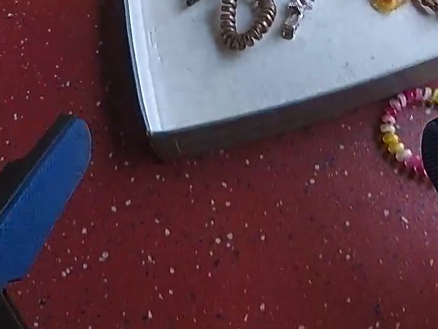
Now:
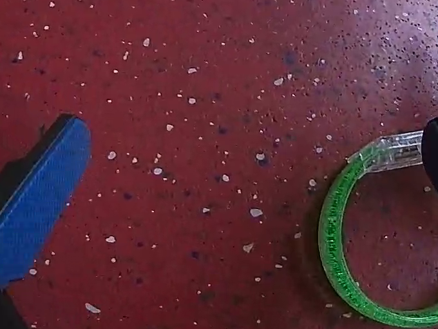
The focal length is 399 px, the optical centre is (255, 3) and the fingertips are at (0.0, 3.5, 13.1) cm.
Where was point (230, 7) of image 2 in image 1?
[329, 272]
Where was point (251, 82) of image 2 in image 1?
out of view
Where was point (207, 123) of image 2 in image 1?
out of view
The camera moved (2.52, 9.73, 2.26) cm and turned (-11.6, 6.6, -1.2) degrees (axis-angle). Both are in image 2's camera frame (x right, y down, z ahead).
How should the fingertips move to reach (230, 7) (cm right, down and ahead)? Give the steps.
In image 1: (329, 272)
Lens distortion: too large to triangulate
Estimated depth ≈ 16.8 cm
Right of the camera = (x - centre x) · depth / focal length = (230 - 255) · 16.8 / 399 = -1.1 cm
Down from the camera = (y - centre y) · depth / focal length = (7 - 3) · 16.8 / 399 = 0.2 cm
From the fingertips = (right, down, depth) - fingertips = (-1.1, 0.2, 16.8) - (0.0, 3.5, 13.1) = (-1.1, -3.3, 3.7) cm
Would closing now pinch that exact spot? no
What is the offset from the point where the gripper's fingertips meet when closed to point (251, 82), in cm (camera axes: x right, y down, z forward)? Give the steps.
In image 1: out of view, so can't triangulate
Estimated depth ≈ 14.9 cm
Right of the camera = (x - centre x) · depth / focal length = (251 - 255) · 14.9 / 399 = -0.1 cm
Down from the camera = (y - centre y) · depth / focal length = (82 - 3) · 14.9 / 399 = 3.0 cm
From the fingertips = (right, down, depth) - fingertips = (-0.1, 3.0, 14.9) - (0.0, 3.5, 13.1) = (-0.1, -0.5, 1.8) cm
Would closing now pinch that exact spot? no
